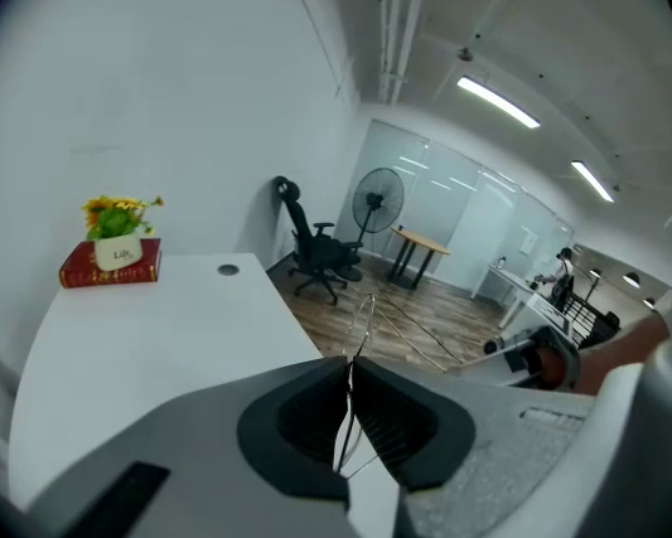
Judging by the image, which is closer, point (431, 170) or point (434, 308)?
point (434, 308)

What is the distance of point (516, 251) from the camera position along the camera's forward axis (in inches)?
121.33

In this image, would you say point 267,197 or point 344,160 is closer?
point 267,197

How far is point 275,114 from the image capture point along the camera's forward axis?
3.493 ft

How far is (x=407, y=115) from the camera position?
2.735 metres

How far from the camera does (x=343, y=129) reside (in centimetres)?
250.8

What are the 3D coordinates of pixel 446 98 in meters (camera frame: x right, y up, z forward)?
(2.018, 3.200, 2.440)

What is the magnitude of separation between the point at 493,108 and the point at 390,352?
4.676 meters

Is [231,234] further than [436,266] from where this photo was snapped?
No

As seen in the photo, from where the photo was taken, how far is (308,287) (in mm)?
2095

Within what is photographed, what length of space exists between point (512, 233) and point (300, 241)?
4.240 meters

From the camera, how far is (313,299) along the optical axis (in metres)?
1.942

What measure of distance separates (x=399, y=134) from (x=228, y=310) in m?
3.822

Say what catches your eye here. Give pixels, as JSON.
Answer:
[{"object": "wire", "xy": [359, 345]}]

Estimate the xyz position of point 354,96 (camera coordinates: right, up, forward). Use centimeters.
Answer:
(24.2, 269.5, 231.3)

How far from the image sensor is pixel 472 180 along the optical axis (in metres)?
2.885

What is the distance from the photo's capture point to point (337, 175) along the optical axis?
322.6 centimetres

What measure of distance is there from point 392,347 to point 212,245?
1.609 metres
